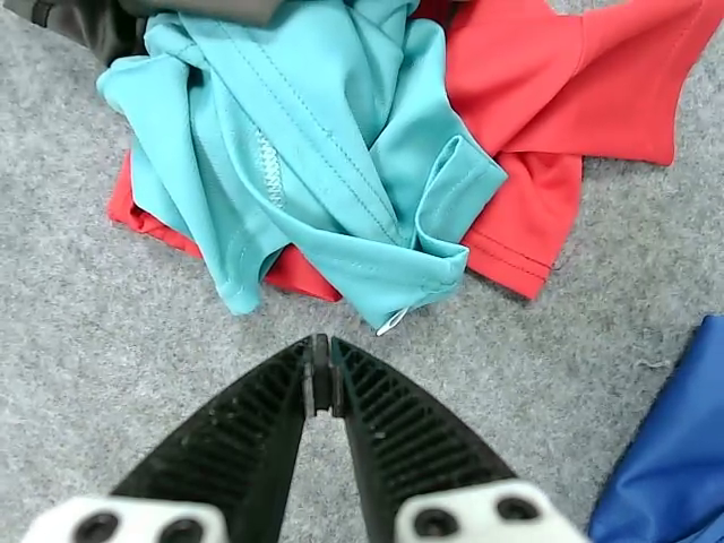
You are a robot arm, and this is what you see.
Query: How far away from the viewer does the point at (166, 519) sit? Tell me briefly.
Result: Along the camera's viewing axis, the point at (166, 519) is 2.8 inches out.
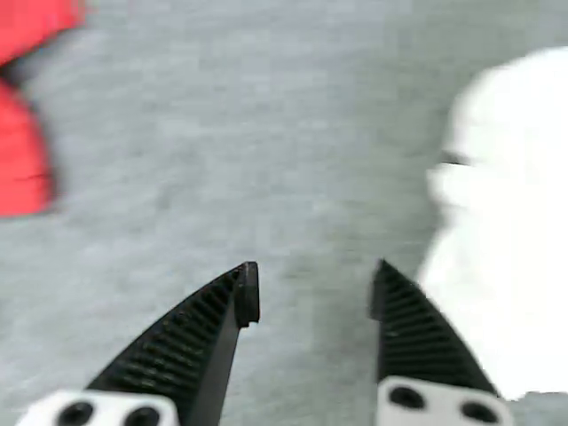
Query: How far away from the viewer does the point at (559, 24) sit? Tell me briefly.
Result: Along the camera's viewing axis, the point at (559, 24) is 8.5 inches out.
